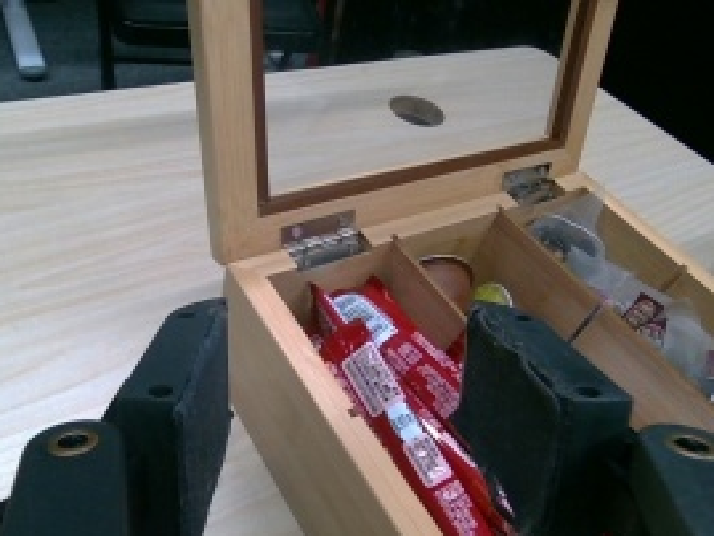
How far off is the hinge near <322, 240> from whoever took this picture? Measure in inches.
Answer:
Looks like 9.9 in.
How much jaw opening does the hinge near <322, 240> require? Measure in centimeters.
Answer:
My estimate is 1.9 cm.
